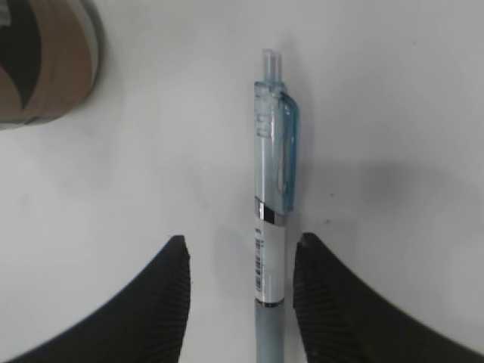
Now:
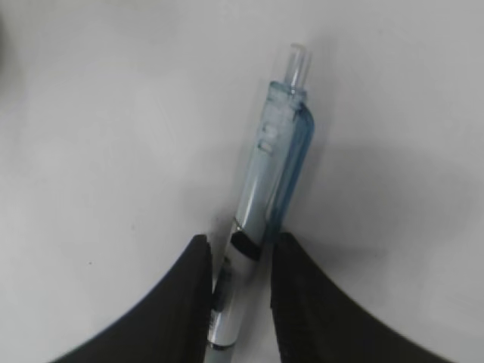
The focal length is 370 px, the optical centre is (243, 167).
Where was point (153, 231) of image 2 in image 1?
[223, 210]
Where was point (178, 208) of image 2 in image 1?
[244, 191]
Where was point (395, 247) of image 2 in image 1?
[428, 225]
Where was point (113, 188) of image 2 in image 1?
[192, 175]
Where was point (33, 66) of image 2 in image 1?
[134, 78]
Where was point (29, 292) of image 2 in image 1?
[121, 260]
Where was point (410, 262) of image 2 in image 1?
[441, 238]
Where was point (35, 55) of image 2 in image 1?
[136, 70]
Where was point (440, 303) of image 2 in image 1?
[467, 274]
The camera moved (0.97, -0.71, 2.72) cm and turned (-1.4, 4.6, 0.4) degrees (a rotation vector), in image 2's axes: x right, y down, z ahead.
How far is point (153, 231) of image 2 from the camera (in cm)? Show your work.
Same point in image 1: (223, 210)
Lens distortion: small
With the camera's turn undone = (223, 210) rotated by (1.4, -4.6, -0.4) degrees = (193, 201)
Disparity in x = 193 - 153 = 40 px
Pixels from centre = 193 - 243 = -50 px
Depth = (focal length · move right - pixels from centre · move ahead) / disparity = (370 · 0.97 - (-50) · 2.72) / 40 = (358.9 - (-136)) / 40 = 494.9 / 40 = 12.4 cm
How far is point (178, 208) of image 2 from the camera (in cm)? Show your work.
Same point in image 1: (244, 191)
Lens distortion: small
With the camera's turn undone = (244, 191) rotated by (1.4, -4.6, -0.4) degrees = (214, 182)
Disparity in x = 214 - 178 = 36 px
Pixels from centre = 214 - 243 = -29 px
Depth = (focal length · move right - pixels from centre · move ahead) / disparity = (370 · 0.97 - (-29) · 2.72) / 36 = (358.9 - (-78.88)) / 36 = 437.78 / 36 = 12.2 cm
